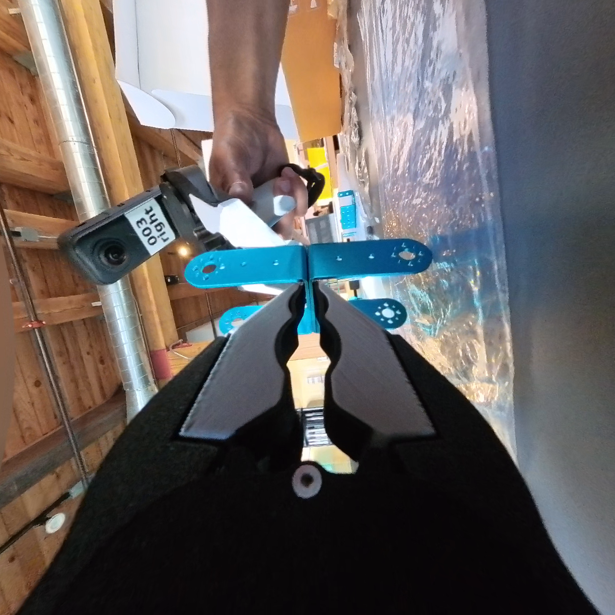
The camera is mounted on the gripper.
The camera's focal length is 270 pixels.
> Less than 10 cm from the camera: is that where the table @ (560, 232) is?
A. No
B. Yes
B. Yes
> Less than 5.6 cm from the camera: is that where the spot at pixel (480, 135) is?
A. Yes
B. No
B. No
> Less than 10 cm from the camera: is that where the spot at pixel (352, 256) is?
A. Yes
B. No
B. No
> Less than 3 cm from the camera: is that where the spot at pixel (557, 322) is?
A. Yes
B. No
B. No
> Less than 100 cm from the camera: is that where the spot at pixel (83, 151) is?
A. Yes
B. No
B. No
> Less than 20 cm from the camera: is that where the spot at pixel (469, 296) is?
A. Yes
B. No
A. Yes
